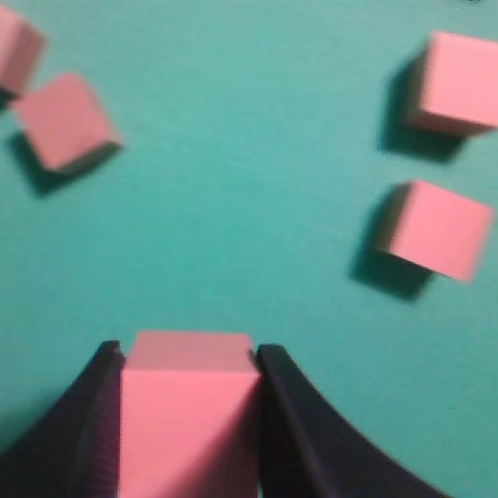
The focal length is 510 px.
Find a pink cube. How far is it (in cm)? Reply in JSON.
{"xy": [189, 383], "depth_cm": 10.5}
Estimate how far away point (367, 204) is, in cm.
23.3
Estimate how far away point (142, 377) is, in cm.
10.5
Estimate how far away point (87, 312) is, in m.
0.245
